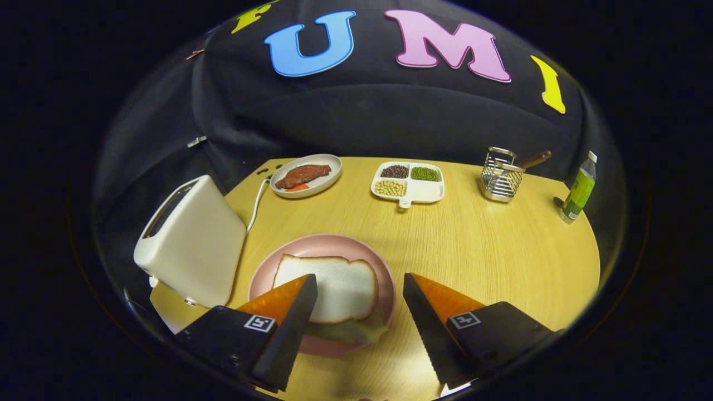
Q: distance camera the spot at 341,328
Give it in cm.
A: roughly 15.2 centimeters
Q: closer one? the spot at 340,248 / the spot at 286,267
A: the spot at 286,267
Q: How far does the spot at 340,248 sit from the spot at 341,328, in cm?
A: roughly 12.8 centimeters
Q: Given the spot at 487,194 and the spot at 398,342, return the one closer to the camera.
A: the spot at 398,342
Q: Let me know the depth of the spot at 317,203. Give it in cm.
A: roughly 39.4 centimeters
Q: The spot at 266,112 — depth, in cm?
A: roughly 52.2 centimeters
